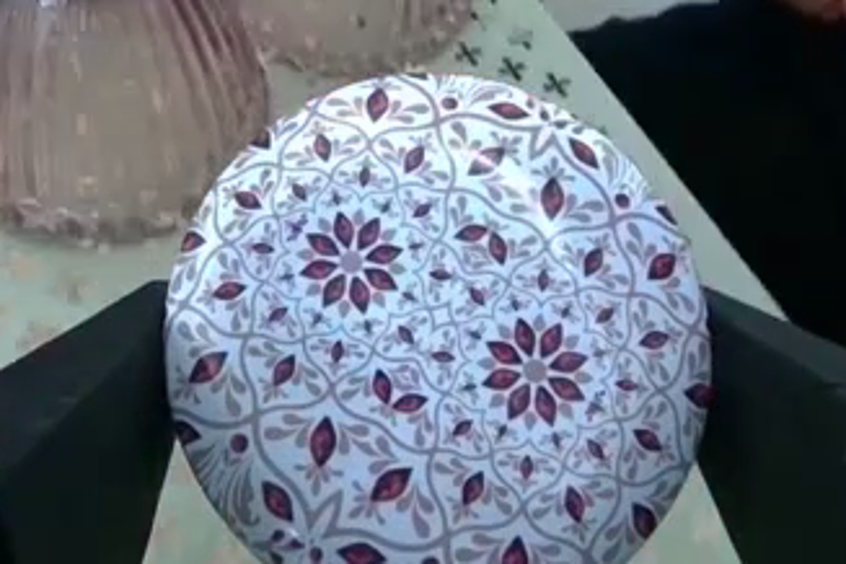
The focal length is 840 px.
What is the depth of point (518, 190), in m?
0.092
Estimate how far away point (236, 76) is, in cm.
16.4
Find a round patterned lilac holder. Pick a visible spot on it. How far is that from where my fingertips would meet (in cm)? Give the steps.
Where the fingertips would meet: pixel (431, 320), depth ~ 11.0 cm
Round patterned lilac holder: pixel (438, 347), depth ~ 8.7 cm
Ahead = object depth - fingertip depth = 8.7 - 11.0 = -2.3 cm
Right of the fingertips ~ -0.1 cm
Down from the fingertips ~ -0.1 cm
Straight-line distance = sqrt(ahead**2 + right**2 + down**2) = sqrt((-2.3)**2 + (-0.1)**2 + (-0.1)**2) = 2.3 cm
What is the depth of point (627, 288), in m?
0.090
